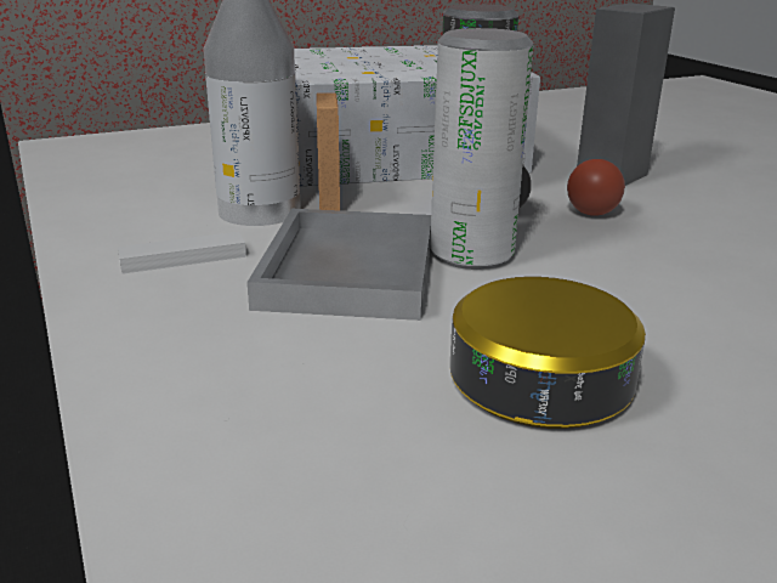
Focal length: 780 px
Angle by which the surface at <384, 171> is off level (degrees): 90
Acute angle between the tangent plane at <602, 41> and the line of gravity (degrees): 0
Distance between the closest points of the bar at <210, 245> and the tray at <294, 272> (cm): 2.0
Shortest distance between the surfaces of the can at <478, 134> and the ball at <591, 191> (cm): 7.4
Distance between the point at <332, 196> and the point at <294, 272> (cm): 10.6
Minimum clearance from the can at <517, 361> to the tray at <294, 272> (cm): 3.5
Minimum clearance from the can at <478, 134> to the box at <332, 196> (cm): 8.0
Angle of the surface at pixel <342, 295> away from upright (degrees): 0
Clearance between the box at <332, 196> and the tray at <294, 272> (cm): 2.8
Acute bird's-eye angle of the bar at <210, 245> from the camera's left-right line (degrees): 21
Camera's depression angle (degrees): 26
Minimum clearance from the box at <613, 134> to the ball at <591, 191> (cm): 4.3
